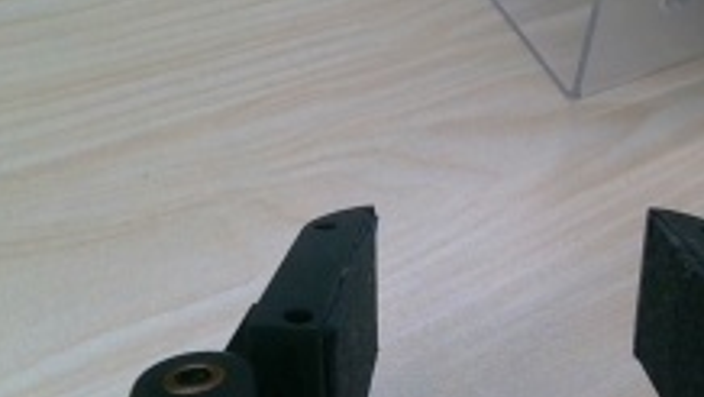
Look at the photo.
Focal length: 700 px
**Question:** For point [237, 140] and point [440, 346], which is farther from the camera?
**Answer:** point [237, 140]

**Question:** Where along the depth axis is point [211, 133], counting from the camera? Measure in cm. Roughly is fine. Leave out the unit.
**Answer:** 22

**Question:** Determine whether point [59, 288] is located at a distance greater than 10 centimetres from the camera. True or false?
**Answer:** true

**Question:** Relative to the camera, is point [608, 72] farther off than point [466, 366]? True or false?
**Answer:** true

**Question:** From where this photo was taken, how far away is point [611, 237]? Measure in cm. Roughly is fine. Leave out the unit.
**Answer:** 18

